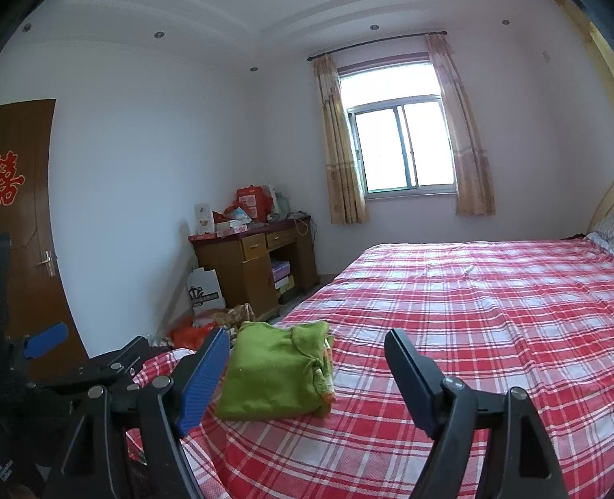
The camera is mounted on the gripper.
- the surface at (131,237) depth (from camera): 1.4 metres
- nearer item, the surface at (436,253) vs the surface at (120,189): The surface at (436,253)
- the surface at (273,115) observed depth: 2.6 metres
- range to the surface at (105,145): 1.2 metres
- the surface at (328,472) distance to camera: 0.2 metres
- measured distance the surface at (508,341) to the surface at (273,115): 2.9 metres
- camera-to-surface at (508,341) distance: 0.3 metres
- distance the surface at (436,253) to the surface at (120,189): 2.0 metres
